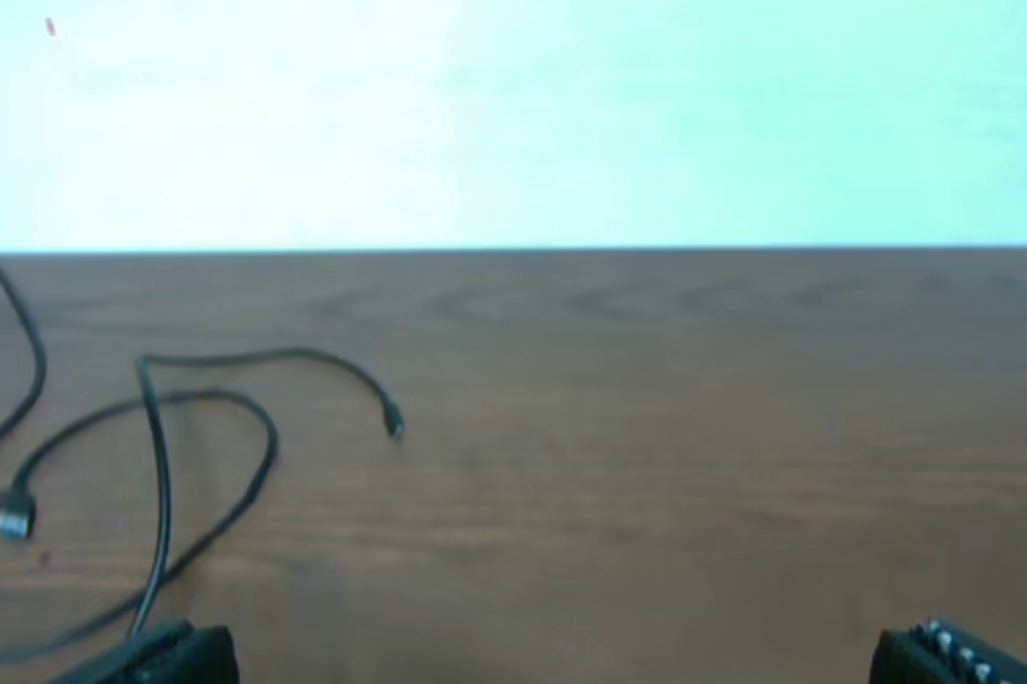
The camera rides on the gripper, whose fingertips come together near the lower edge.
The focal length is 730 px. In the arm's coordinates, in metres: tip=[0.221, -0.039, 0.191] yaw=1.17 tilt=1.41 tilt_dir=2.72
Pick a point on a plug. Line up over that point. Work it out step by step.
Plug: at (12, 501)
Going straight down, the gripper lands: below the image
Gap right in the image ≈ -0.254 m
Gap up in the image ≈ 0.205 m
Image right, in the arm's axes = (cos(yaw), sin(yaw)) = (cos(1.17), sin(1.17)) = (0.390, 0.921)
Image up, in the arm's axes = (-sin(yaw), cos(yaw)) = (-0.921, 0.390)
Move = gap right × image right + gap up × image up = -0.254 × (0.390, 0.921) + 0.205 × (-0.921, 0.390) = (-0.288, -0.154) m
New position = tip + move = (0.221, -0.039) + (-0.288, -0.154) = (-0.067, -0.193) m
Length of the move = √((-0.288)² + (-0.154)²) = 0.327 m
Lined up already (within 0.02 m)? 0.327 ≥ 0.02, so no
